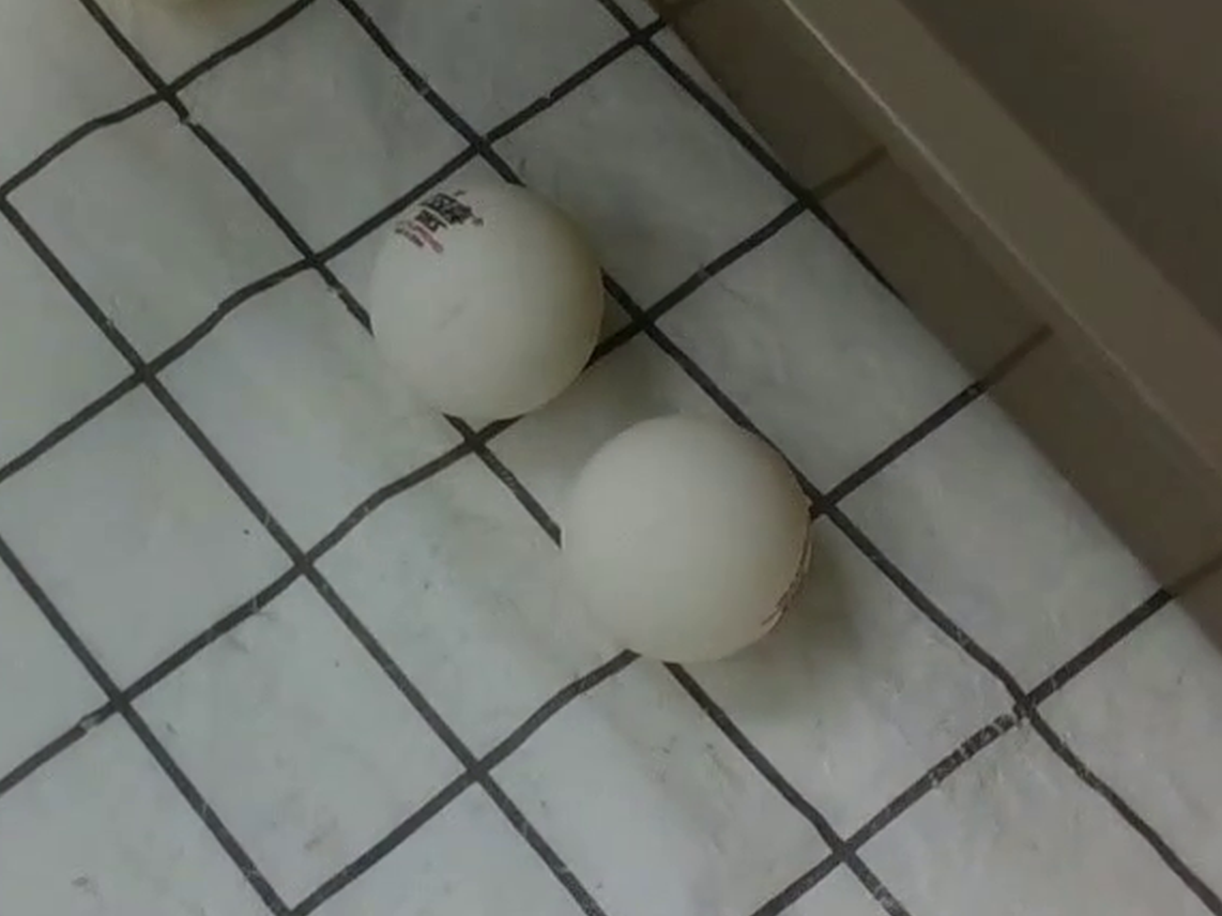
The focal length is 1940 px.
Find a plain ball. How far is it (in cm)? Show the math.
Position in the image: (681, 512)
Edge pixels: (576, 484), (795, 593)
Size in the image = sqrt((795 - 576)^2 + (593 - 484)^2) = 245 px
Real size: about 3.9 cm
Depth = focal length * real size / size in the image = 1940 * 3.9 / 245 = 30.9 cm
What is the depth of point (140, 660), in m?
0.332
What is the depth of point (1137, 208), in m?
0.355
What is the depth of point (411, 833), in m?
0.318
